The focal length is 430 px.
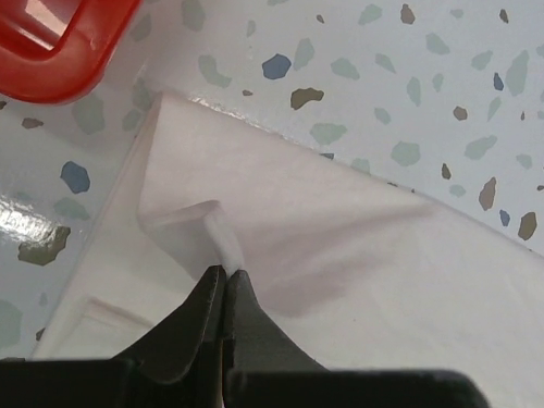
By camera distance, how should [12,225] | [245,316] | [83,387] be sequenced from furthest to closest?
[12,225], [245,316], [83,387]

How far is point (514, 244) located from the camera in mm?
280

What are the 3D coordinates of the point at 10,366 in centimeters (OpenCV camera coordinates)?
(-2.1, 1.3, 3.3)

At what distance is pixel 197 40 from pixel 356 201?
0.119 metres

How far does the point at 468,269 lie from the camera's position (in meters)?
0.262

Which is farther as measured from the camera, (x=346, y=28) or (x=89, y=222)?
(x=346, y=28)

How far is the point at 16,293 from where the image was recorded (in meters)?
0.196

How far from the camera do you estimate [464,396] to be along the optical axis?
33 mm

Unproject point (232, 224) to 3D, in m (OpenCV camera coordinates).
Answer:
(-0.021, 0.011, 0.220)

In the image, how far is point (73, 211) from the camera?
0.199m

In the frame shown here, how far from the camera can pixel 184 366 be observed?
0.069 metres

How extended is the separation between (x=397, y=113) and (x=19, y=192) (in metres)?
0.202

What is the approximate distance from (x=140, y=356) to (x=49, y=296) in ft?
0.507

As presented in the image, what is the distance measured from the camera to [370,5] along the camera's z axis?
0.756 ft

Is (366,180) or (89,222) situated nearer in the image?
(89,222)

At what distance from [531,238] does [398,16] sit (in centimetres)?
16.9

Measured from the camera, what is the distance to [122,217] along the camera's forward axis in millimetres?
206

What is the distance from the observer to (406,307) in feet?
0.827

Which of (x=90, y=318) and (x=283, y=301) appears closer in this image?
(x=90, y=318)

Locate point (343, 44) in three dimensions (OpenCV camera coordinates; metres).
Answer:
(0.038, -0.085, 0.229)

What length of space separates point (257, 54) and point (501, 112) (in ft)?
0.514

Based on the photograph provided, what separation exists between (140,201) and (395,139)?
0.476ft

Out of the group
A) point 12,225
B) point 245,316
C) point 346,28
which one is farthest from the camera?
point 346,28
